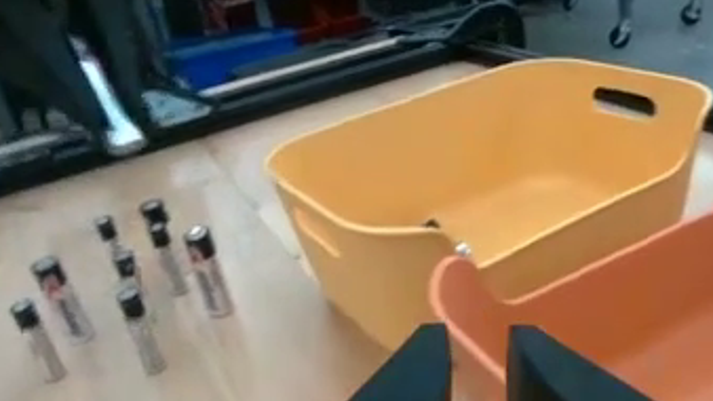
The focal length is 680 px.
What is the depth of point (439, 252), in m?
0.258
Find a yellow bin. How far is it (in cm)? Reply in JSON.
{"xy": [517, 169], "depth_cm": 43.7}
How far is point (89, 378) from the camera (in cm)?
33.8
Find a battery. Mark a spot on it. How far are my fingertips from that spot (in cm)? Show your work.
Where the fingertips would meet: at (481, 343), depth ~ 10.9 cm
Battery: at (47, 273), depth ~ 34.6 cm
Forward = object depth - fingertip depth = 34.6 - 10.9 = 23.7 cm
Right of the fingertips ~ -19.8 cm
Down from the fingertips ~ 0.5 cm
Total distance = sqrt(forward**2 + right**2 + down**2) = sqrt(23.7**2 + (-19.8)**2 + 0.5**2) = 30.9 cm
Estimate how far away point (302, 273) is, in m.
0.397
